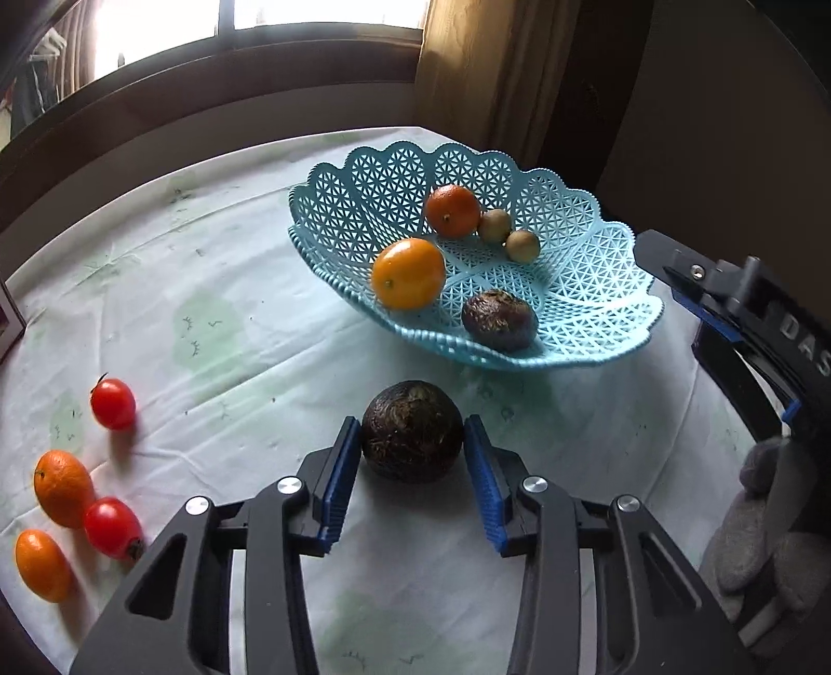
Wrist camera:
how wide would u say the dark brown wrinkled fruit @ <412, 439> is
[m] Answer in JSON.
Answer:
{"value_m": 0.037}
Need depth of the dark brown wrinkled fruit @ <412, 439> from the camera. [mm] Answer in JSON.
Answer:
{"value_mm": 107}
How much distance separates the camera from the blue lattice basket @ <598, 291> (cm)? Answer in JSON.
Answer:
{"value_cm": 18.1}
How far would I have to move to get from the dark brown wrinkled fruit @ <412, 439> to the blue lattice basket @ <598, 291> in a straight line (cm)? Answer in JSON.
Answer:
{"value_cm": 15.6}
